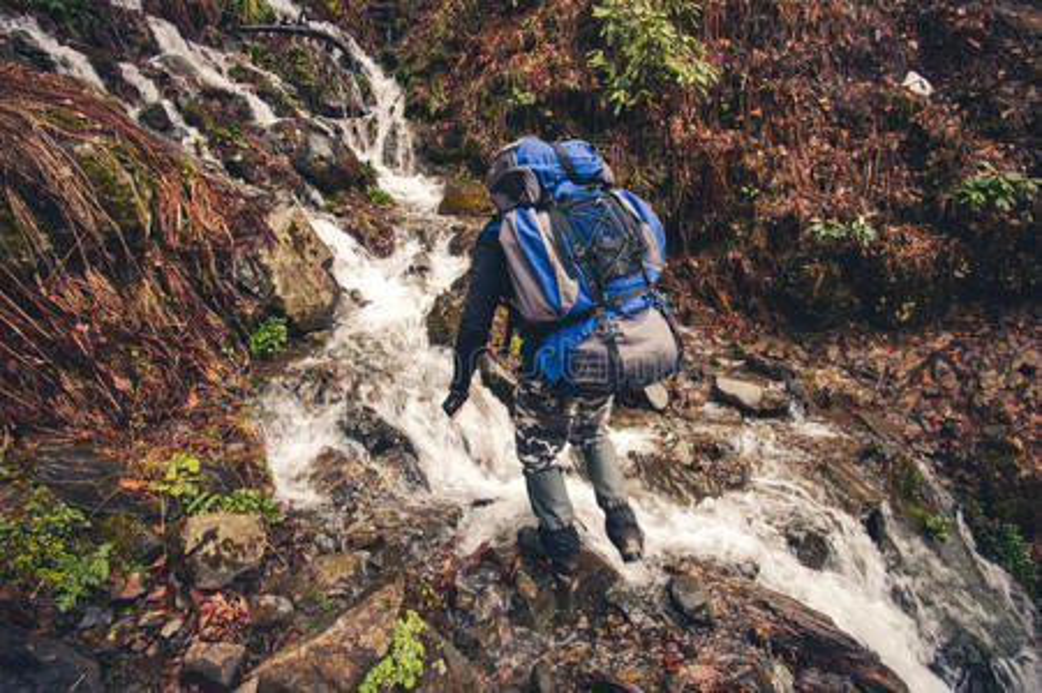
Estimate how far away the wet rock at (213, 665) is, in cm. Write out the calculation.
Edge pixels: (182, 664), (244, 664)
Physical size ≈ 34.1 cm
Size in the image = 244 - 182 = 62 px
Focal length ≈ 450 px
Distance from the camera = focal length * physical size / size in the image = 450 * 34.1 / 62 = 247.5 cm
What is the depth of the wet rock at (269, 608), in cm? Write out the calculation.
Edge pixels: (249, 610), (295, 610)
Physical size ≈ 28.7 cm
Size in the image = 295 - 249 = 46 px
Distance from the camera = focal length * physical size / size in the image = 450 * 28.7 / 46 = 280.8 cm
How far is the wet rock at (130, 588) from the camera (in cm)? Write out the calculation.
Edge pixels: (111, 598), (145, 579)
Physical size ≈ 23.2 cm
Size in the image = sqrt((145 - 111)^2 + (598 - 579)^2) = 39 px
Distance from the camera = focal length * physical size / size in the image = 450 * 23.2 / 39 = 267.7 cm
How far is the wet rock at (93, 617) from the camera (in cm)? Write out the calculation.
Edge pixels: (80, 618), (113, 618)
Physical size ≈ 18.6 cm
Size in the image = 113 - 80 = 33 px
Distance from the camera = focal length * physical size / size in the image = 450 * 18.6 / 33 = 253.6 cm
